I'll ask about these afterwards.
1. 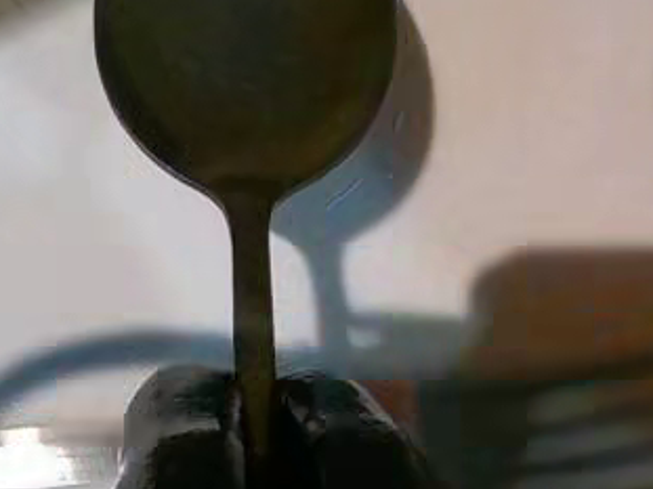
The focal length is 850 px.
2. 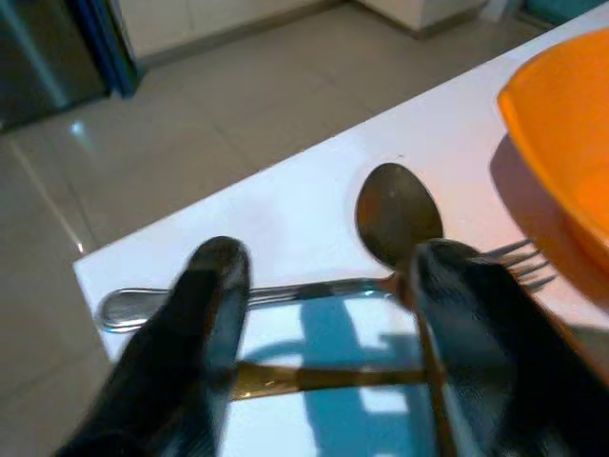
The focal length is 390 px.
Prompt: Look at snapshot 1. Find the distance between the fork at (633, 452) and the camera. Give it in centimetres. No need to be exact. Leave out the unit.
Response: 13

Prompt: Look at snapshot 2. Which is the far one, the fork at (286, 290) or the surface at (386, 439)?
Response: fork at (286, 290)

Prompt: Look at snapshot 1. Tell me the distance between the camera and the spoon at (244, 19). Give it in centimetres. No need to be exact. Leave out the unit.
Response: 12

